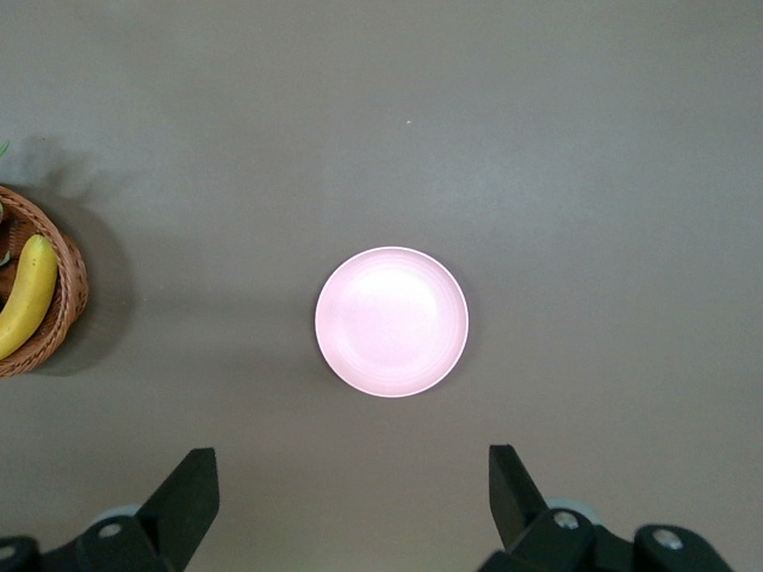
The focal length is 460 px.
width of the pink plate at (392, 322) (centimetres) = 19.8
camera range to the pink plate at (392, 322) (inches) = 23.9
